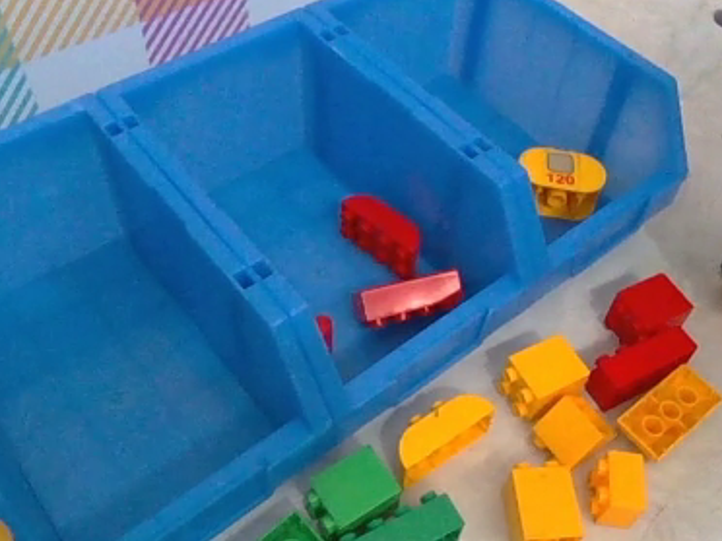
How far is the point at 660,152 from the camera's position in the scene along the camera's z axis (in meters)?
0.51

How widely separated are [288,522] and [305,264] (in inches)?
7.22

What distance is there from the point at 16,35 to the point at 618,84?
1.329 feet

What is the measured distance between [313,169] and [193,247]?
19.0 centimetres

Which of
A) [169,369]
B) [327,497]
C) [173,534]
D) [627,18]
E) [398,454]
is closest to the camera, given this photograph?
[173,534]

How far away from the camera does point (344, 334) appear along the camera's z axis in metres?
0.49

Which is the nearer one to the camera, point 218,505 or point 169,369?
point 218,505

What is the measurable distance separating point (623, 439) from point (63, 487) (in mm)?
323

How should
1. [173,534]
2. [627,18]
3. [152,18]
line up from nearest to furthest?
[173,534], [152,18], [627,18]

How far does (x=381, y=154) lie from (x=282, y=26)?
106mm

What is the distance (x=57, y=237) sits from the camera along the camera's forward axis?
1.623 ft

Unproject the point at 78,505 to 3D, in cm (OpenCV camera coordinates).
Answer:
(-15.3, 12.8, 41.8)

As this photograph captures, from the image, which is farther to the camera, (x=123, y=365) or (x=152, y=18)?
(x=152, y=18)

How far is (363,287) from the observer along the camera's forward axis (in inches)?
20.12

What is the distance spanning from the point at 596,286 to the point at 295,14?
0.28 m

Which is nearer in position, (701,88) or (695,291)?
(695,291)

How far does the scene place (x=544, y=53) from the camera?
0.56 metres

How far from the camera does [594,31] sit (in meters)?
0.52

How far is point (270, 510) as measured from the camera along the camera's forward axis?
41.7cm

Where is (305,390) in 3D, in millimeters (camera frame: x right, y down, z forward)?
(-27, 60, 380)

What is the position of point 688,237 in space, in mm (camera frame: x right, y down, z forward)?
(242, -24, 552)

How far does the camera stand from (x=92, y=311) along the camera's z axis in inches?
19.42

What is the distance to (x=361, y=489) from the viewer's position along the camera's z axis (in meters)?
0.40
